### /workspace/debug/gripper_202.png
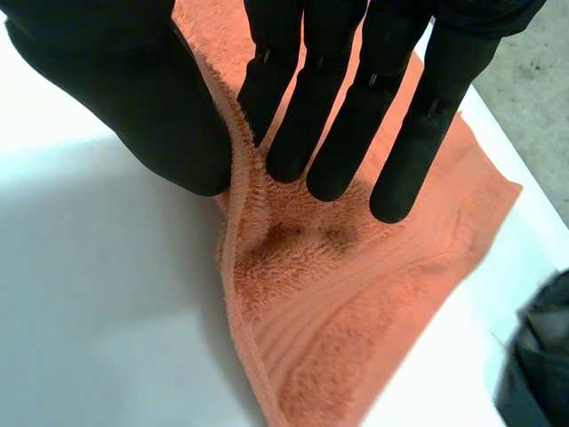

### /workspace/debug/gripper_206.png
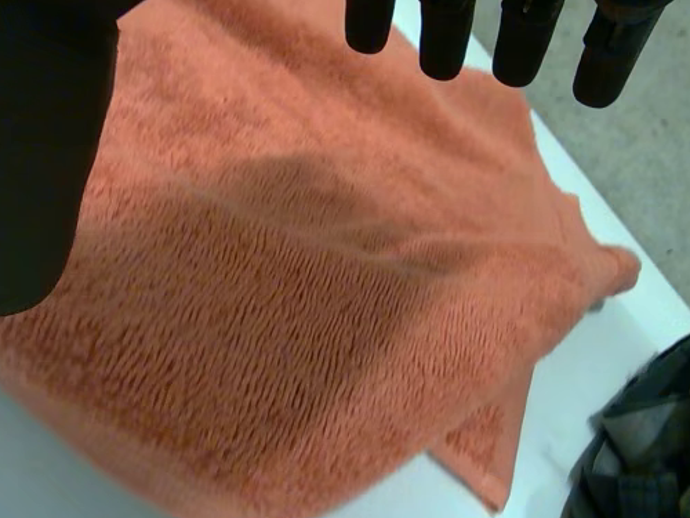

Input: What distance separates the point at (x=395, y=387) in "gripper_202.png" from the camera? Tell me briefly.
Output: Estimated at 169 mm.
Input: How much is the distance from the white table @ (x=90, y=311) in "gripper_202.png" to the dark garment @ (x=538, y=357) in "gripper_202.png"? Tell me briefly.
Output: Estimated: 253 mm.
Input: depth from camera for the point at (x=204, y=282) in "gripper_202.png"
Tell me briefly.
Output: 134 mm, roughly.
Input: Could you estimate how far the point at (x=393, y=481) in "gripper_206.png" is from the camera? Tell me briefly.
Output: It's roughly 175 mm from the lens.
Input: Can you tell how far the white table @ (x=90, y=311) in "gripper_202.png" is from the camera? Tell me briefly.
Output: The camera is 112 mm from the white table @ (x=90, y=311) in "gripper_202.png".
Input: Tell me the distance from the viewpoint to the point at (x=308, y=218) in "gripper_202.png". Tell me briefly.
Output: Estimated at 175 mm.
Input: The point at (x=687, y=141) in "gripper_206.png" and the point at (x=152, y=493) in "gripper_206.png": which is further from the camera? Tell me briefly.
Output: The point at (x=687, y=141) in "gripper_206.png" is deeper.
